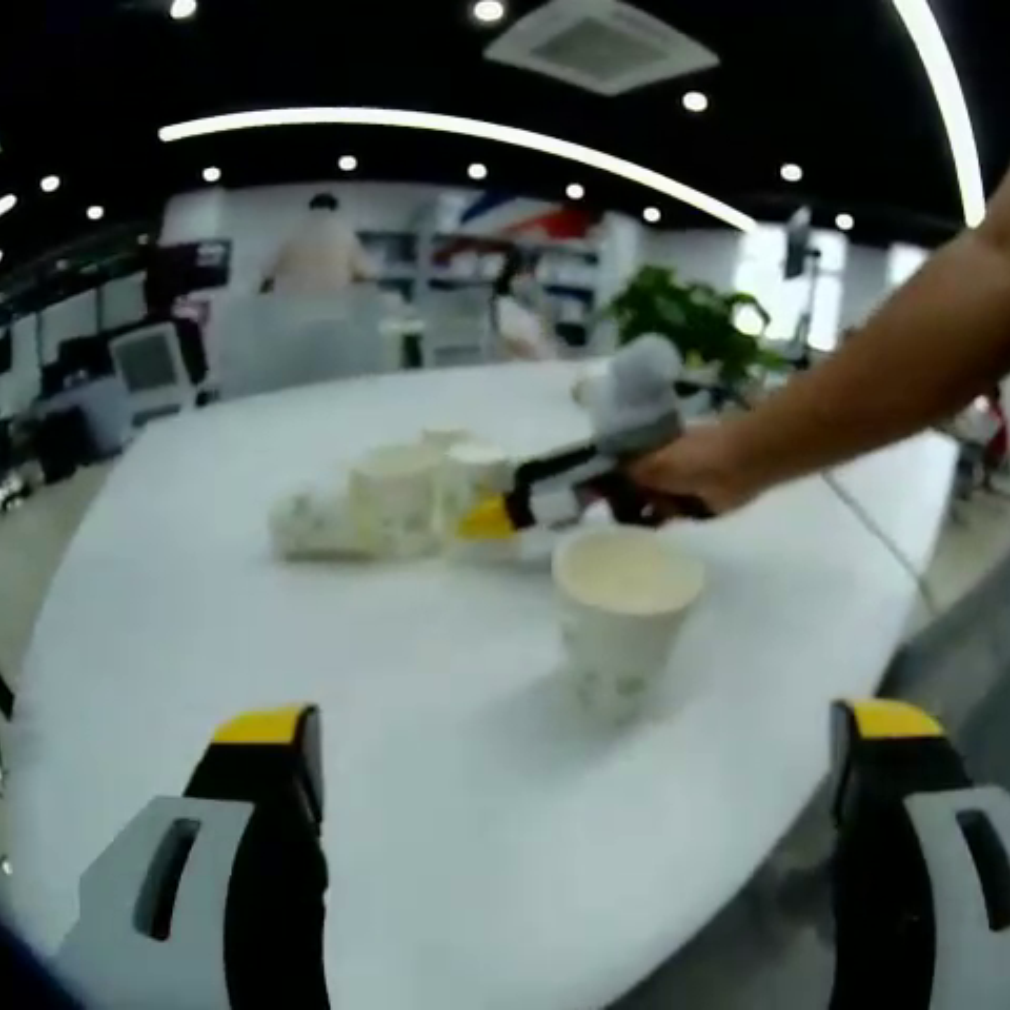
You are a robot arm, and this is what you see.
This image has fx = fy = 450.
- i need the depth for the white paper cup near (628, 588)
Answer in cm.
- 20.3 cm
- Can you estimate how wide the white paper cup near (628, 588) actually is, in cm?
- 5.8 cm
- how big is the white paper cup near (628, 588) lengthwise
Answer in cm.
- 9.1 cm
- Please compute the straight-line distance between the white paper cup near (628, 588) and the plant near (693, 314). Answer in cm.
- 71.5 cm
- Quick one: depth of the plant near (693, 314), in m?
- 0.751 m
